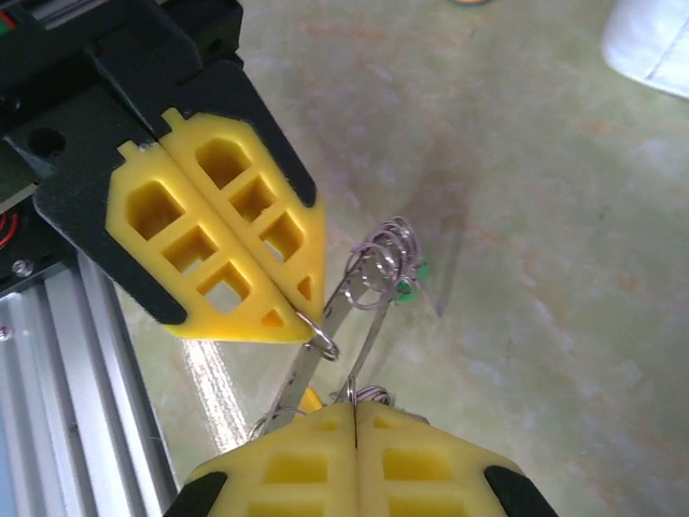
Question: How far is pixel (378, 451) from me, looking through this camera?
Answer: 6.9 centimetres

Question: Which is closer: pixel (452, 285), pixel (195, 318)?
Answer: pixel (195, 318)

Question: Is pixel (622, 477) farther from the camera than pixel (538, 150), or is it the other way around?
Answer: pixel (538, 150)

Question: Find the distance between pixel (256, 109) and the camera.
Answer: 9.8 centimetres

